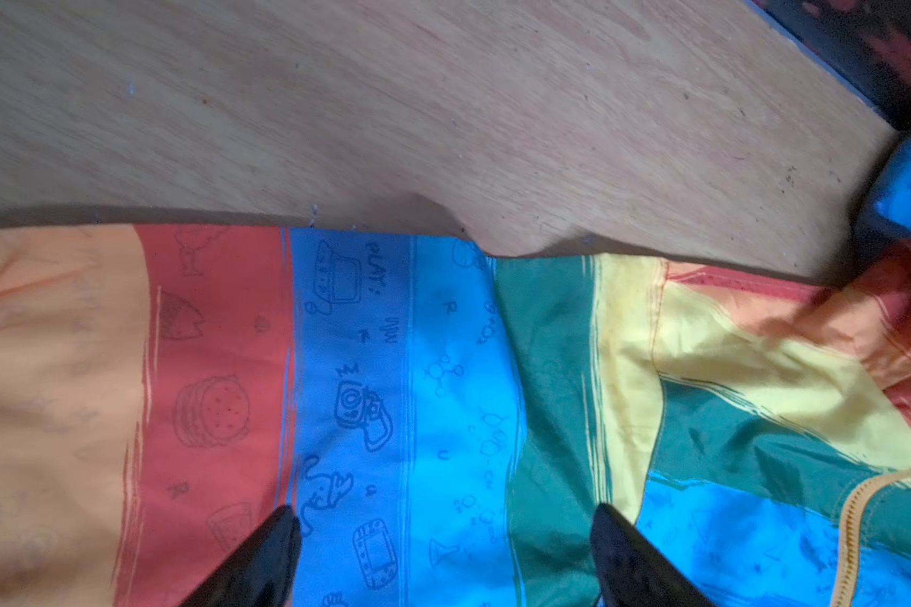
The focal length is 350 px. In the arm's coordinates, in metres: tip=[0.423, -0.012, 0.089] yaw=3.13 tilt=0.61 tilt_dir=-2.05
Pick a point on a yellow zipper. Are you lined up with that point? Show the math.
Yellow zipper: pixel (848, 566)
Going straight down, the gripper lands at: (384, 445)
Offset right in the image: about 0.310 m
Offset up in the image: about -0.094 m
Image right, in the arm's axes = (cos(yaw), sin(yaw)) = (cos(3.13), sin(3.13)) = (-1.000, 0.012)
Image up, in the arm's axes = (-sin(yaw), cos(yaw)) = (-0.012, -1.000)
Move = offset right * image right + offset up * image up = 0.310 * (-1.000, 0.012) + (-0.094) * (-0.012, -1.000) = (-0.309, 0.098) m
Goal = tip + move = (0.423, -0.012) + (-0.309, 0.098) = (0.114, 0.086) m
Length of the move = sqrt((-0.309)^2 + 0.098^2) = 0.324 m
Lined up (within 0.02 m)? 0.324 >= 0.02, so no
